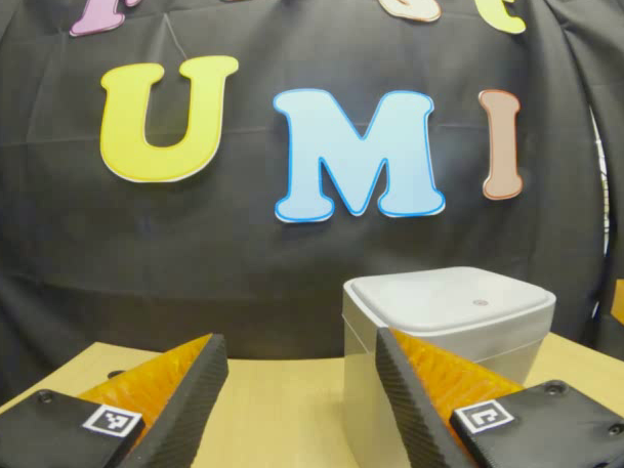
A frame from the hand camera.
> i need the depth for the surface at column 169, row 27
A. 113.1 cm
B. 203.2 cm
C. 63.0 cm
C
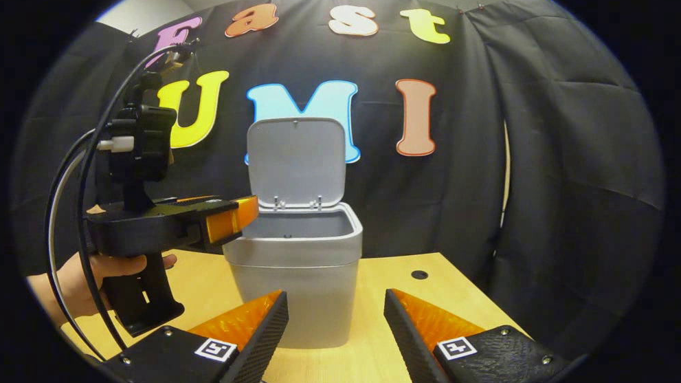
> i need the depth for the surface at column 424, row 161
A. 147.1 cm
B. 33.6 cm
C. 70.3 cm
C
